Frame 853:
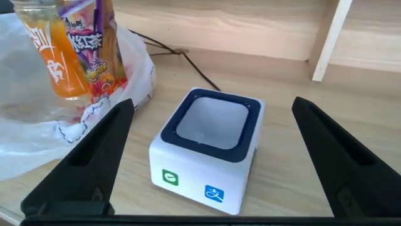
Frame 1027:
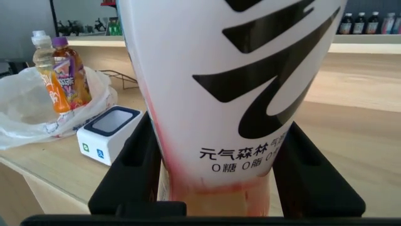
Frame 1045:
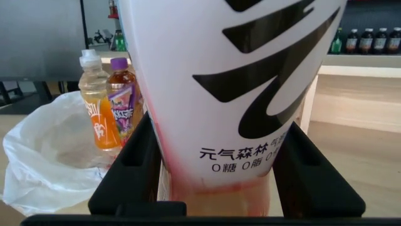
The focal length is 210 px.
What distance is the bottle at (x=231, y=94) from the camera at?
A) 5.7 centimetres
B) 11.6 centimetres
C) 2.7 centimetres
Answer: A
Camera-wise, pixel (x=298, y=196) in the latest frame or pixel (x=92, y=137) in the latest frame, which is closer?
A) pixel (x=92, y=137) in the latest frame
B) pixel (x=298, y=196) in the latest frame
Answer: B
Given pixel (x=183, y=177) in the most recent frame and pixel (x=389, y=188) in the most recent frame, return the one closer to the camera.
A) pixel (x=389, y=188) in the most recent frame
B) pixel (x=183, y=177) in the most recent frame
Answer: B
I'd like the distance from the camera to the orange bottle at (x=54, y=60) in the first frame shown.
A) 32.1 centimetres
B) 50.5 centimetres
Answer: A
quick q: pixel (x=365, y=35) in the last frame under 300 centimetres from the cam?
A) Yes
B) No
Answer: A
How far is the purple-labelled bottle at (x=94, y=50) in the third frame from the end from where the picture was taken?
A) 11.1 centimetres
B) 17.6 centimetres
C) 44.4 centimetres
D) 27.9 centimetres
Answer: D
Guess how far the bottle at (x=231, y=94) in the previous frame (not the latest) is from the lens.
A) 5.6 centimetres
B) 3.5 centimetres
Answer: A
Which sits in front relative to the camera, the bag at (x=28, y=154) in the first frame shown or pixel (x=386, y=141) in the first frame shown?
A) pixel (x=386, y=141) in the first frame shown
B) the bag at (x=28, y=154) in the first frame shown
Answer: B
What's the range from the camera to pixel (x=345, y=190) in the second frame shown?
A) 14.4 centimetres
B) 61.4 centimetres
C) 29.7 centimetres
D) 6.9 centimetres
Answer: D
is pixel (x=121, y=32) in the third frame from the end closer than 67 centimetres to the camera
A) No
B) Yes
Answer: B
